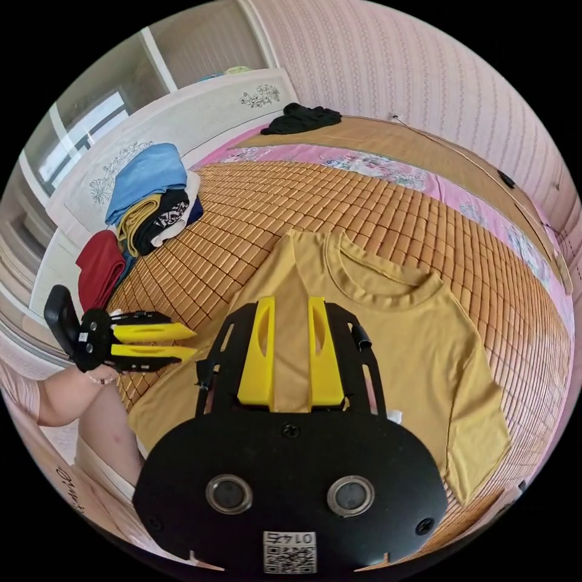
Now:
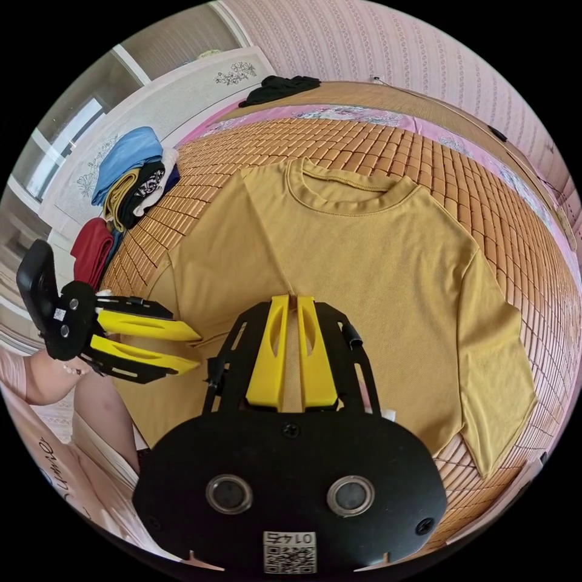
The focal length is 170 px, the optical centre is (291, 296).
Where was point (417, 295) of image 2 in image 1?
[427, 385]
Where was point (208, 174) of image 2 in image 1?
[237, 220]
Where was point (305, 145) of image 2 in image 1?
[340, 208]
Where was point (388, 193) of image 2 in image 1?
[418, 289]
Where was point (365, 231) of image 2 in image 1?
[396, 328]
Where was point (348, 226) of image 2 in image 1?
[382, 322]
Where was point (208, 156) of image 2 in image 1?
[233, 193]
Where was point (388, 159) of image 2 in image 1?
[419, 241]
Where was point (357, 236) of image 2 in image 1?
[390, 333]
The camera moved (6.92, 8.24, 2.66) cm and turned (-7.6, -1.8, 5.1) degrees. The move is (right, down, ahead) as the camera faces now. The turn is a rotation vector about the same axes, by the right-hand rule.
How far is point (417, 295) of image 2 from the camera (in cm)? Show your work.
Same point in image 1: (427, 385)
Lens distortion: too large to triangulate
Depth ≈ 15.2 cm
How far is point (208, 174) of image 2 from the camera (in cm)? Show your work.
Same point in image 1: (237, 220)
Lens distortion: too large to triangulate
Depth ≈ 33.6 cm
